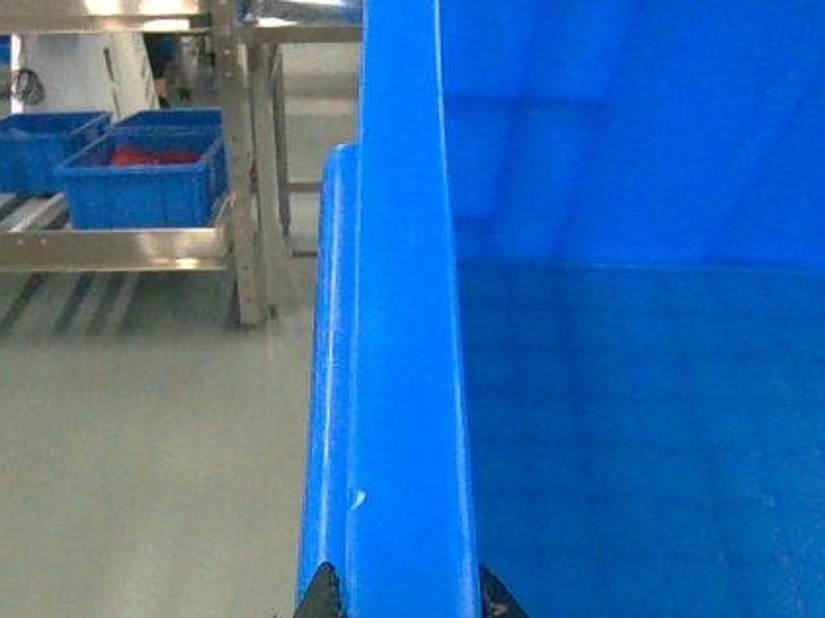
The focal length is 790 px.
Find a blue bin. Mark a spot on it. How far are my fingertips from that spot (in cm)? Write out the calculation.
Where the fingertips would meet: at (402, 596), depth ≈ 10.0 cm
Blue bin: at (166, 195), depth ≈ 169.5 cm
Ahead = object depth - fingertip depth = 169.5 - 10.0 = 159.5 cm
Right of the fingertips ≈ -36.7 cm
Down from the fingertips ≈ -50.2 cm
Total distance = sqrt(ahead^2 + right^2 + down^2) = sqrt(159.5^2 + (-36.7)^2 + (-50.2)^2) = 171.2 cm
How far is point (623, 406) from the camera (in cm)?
28.8
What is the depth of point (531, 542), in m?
0.26
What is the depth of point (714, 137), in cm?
27.1
